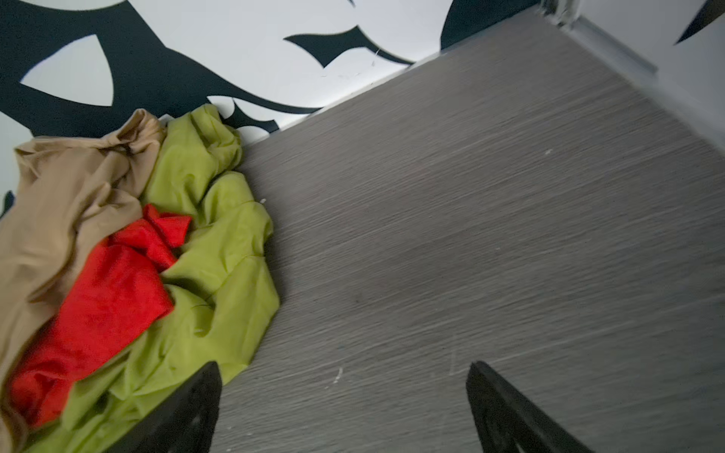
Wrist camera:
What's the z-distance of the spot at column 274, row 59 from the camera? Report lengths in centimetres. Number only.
33.4
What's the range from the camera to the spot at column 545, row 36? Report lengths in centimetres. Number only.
30.4
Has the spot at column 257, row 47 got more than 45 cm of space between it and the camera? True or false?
False.
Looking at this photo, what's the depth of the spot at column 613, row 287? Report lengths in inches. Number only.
7.1
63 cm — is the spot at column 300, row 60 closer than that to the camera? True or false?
True.
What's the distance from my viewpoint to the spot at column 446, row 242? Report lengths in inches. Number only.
9.1
